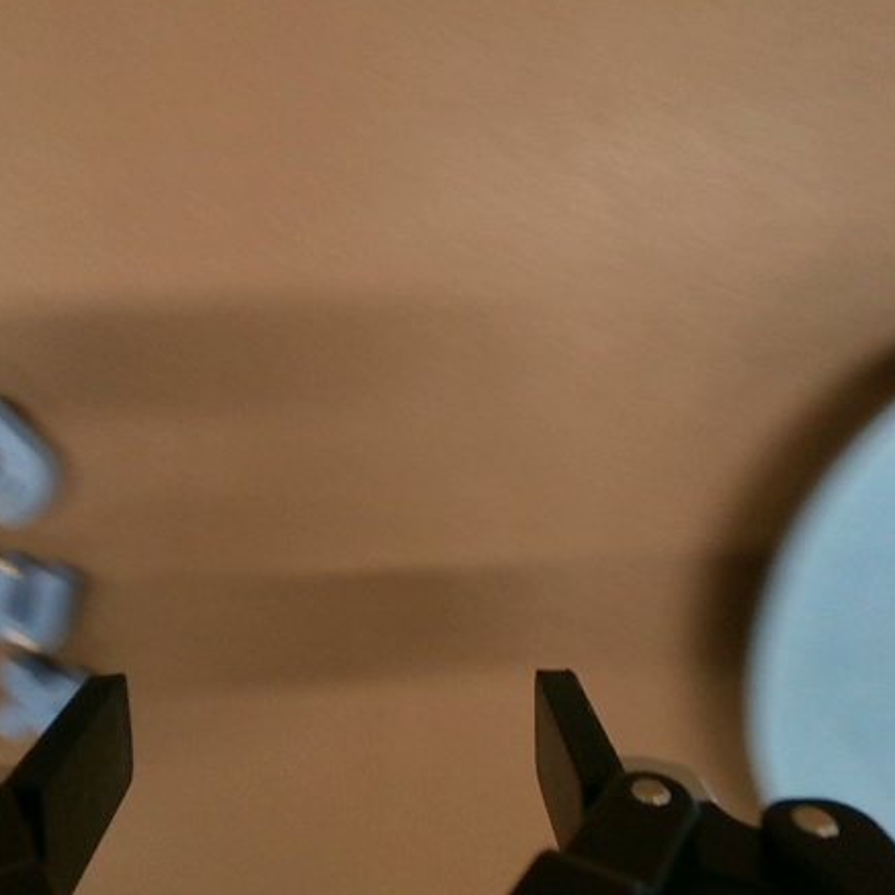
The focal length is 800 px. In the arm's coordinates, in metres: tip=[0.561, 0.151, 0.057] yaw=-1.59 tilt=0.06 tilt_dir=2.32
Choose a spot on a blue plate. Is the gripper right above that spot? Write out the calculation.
Blue plate: at (891, 668)
Where the gripper would land: (352, 584)
Gap right in the image ≈ 0.151 m
Gap up in the image ≈ -0.024 m
Image right, in the arm's axes = (cos(yaw), sin(yaw)) = (cos(-1.59), sin(-1.59)) = (-0.019, -1.000)
Image up, in the arm's axes = (-sin(yaw), cos(yaw)) = (1.000, -0.019)
Move = gap right × image right + gap up × image up = 0.151 × (-0.019, -1.000) + (-0.024) × (1.000, -0.019) = (-0.027, -0.151) m
Target = tip + move = (0.561, 0.151) + (-0.027, -0.151) = (0.534, 0.000) m
Distance to move = √((-0.027)² + (-0.151)²) = 0.153 m
Lined up (within 0.02 m)? 0.153 ≥ 0.02, so no
